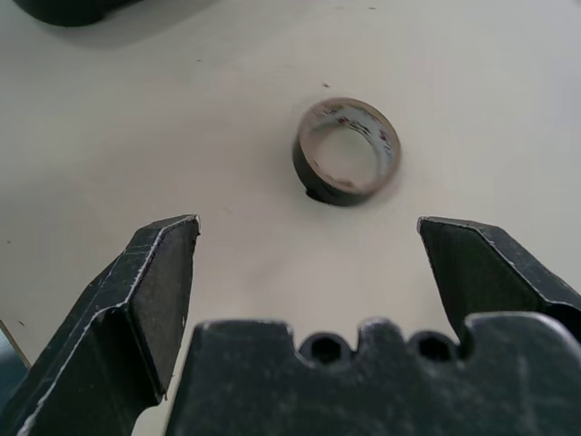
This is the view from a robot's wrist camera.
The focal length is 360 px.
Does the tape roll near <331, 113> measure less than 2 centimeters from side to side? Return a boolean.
False
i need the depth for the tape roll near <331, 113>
7.5 inches
